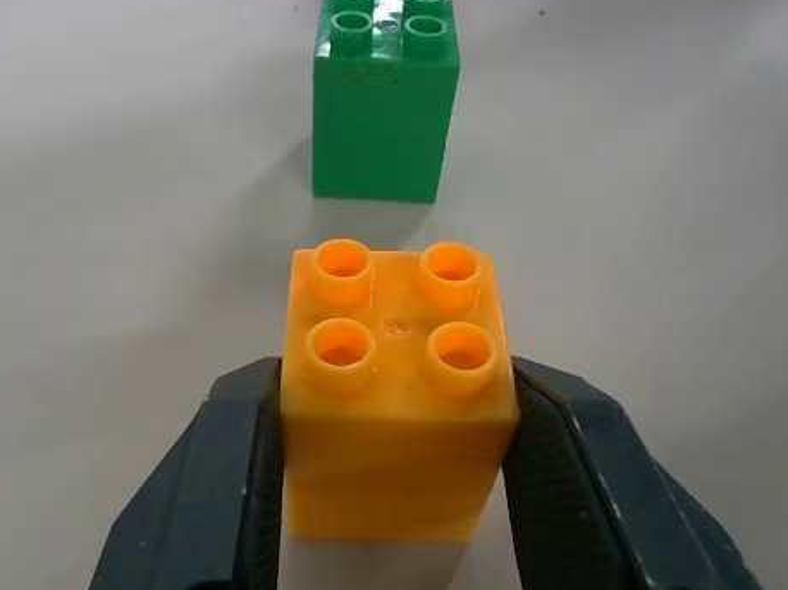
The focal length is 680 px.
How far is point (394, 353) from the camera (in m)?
0.09
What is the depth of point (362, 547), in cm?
10.6
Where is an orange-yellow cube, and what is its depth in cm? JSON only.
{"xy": [396, 389], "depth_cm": 8.9}
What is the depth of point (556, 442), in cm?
7.6
